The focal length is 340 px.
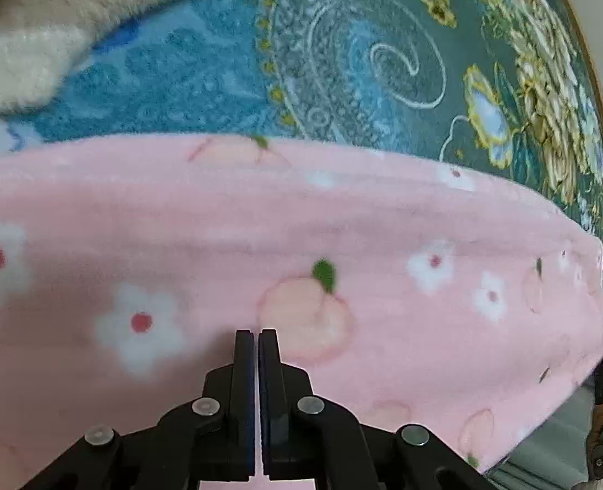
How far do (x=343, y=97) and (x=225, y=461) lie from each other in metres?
0.183

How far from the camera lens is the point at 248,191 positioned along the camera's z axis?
0.420 feet

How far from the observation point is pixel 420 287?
18.0 cm

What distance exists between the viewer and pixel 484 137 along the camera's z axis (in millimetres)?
249

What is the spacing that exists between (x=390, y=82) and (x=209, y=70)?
11.8 cm

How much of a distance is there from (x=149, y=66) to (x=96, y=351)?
0.420 feet

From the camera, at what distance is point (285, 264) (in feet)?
0.472

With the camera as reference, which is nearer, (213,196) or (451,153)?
(213,196)

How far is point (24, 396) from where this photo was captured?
9.4 centimetres

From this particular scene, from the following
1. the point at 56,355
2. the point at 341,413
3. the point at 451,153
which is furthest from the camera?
the point at 451,153

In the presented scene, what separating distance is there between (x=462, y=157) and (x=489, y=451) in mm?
242

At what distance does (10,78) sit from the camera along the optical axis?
0.091 meters

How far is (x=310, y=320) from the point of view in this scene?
14.9 cm

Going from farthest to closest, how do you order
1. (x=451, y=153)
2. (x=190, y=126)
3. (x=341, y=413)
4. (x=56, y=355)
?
(x=451, y=153), (x=190, y=126), (x=56, y=355), (x=341, y=413)

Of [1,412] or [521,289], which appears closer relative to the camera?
[1,412]

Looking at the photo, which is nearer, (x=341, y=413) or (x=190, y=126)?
(x=341, y=413)

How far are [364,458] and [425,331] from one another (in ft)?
0.435

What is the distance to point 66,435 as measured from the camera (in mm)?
103

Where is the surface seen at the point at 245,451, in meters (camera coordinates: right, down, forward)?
(-0.012, 0.049, 0.068)

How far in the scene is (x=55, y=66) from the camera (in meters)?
0.100

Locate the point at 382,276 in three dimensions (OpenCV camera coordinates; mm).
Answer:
(41, 16, 167)

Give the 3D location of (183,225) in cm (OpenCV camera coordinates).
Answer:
(-4.4, -0.7, 12.0)

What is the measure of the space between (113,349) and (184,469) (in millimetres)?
79
